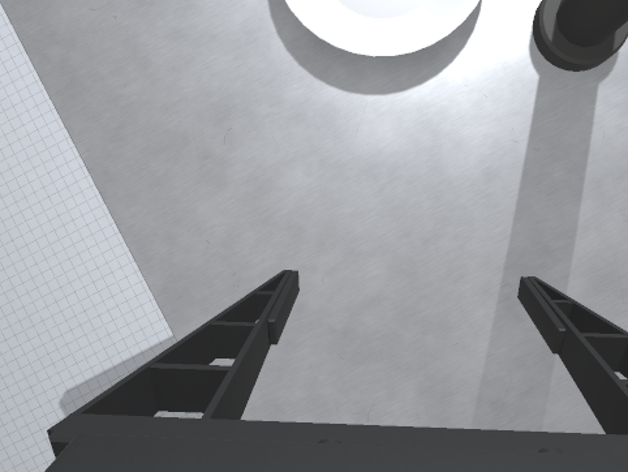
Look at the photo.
What is the forward (approach-axis) distance from the jaw tips to point <249, 288>?
Options: 25 cm | 44 cm
-> 25 cm
Would you need to slide right to line up with point <530, 399>?
Options: No | Yes
-> Yes
How far off are the gripper fingertips from point <322, 378>?
Options: 15 cm | 32 cm
-> 32 cm
With 30 cm more along my pointing direction, would I still be short of point <530, 399>?
Options: Yes | No
-> No
Should the jaws be shifted right to match up with point <249, 288>?
Options: No | Yes
-> No
